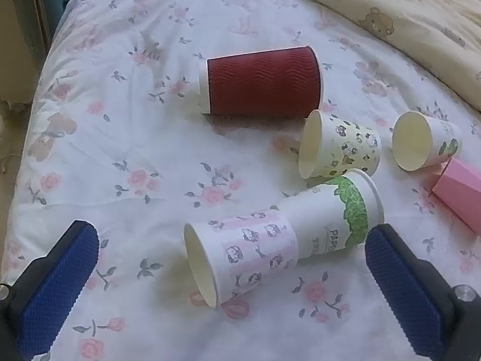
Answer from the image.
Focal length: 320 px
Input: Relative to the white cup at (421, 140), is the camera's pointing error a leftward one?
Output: yes
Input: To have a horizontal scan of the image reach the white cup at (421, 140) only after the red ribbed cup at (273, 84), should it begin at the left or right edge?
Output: left
